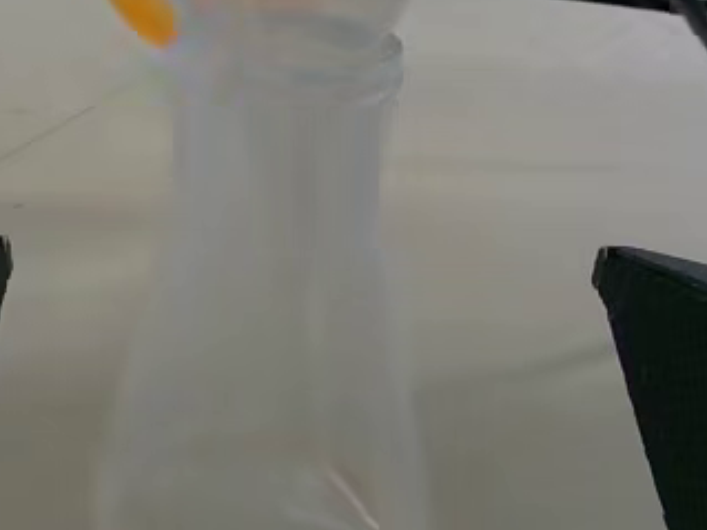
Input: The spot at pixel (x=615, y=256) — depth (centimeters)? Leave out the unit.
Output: 10.4
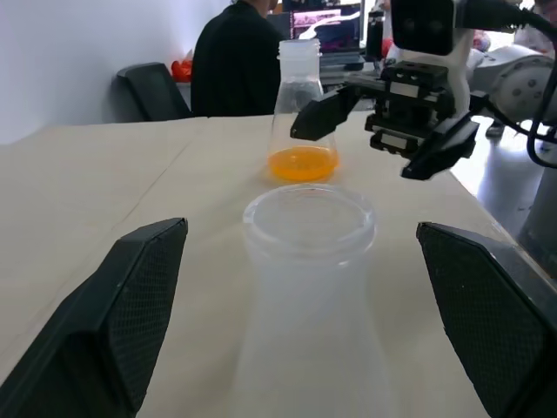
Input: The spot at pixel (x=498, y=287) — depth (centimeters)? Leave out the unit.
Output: 6.6
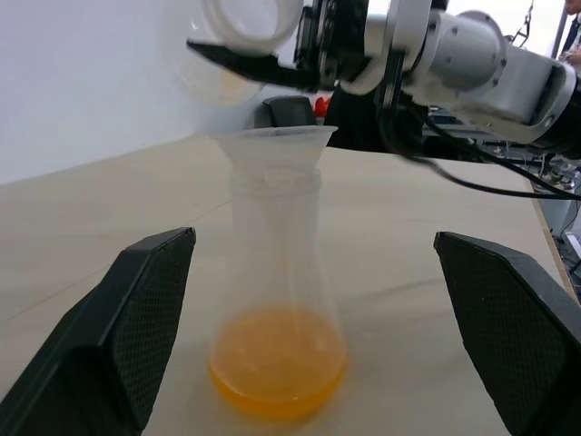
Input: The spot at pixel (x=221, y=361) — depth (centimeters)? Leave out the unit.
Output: 22.0
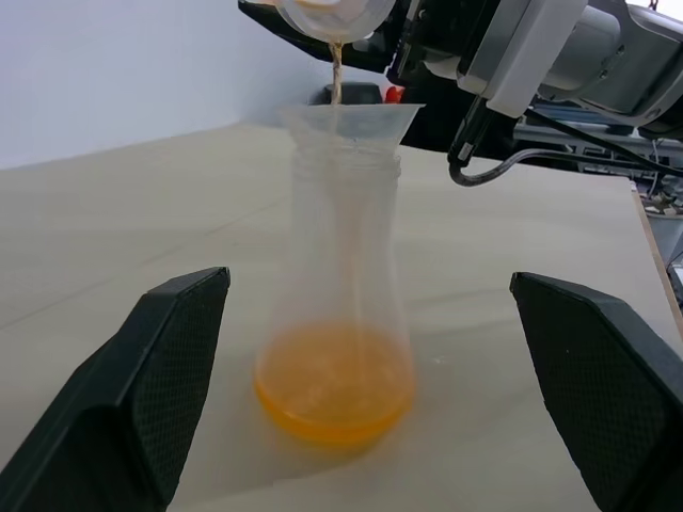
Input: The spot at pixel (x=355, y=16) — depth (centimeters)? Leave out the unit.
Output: 16.5
